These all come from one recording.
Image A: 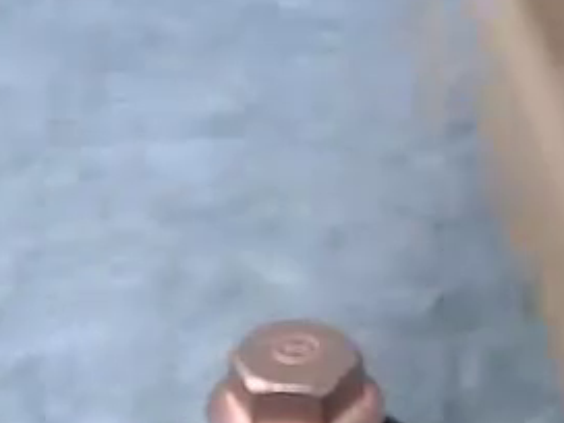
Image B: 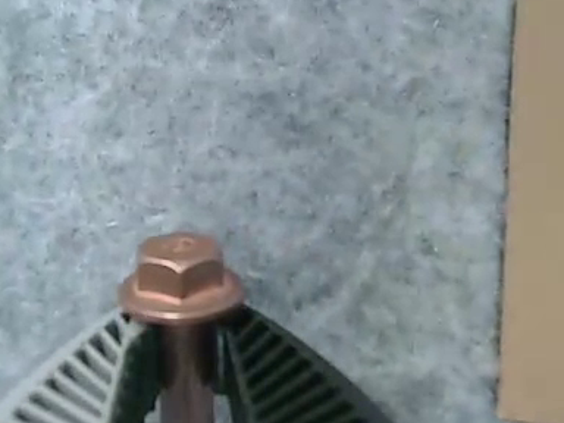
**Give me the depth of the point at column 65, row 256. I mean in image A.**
25.0 centimetres

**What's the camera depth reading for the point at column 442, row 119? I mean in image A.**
26.9 centimetres

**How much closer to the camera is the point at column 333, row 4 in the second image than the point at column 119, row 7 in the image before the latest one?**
12.6 centimetres

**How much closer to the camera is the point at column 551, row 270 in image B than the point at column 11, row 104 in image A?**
12.4 centimetres

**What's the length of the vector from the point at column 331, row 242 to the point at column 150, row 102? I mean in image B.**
5.2 centimetres

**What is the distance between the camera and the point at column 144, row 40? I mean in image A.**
28.6 centimetres

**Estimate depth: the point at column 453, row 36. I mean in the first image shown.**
29.2 centimetres

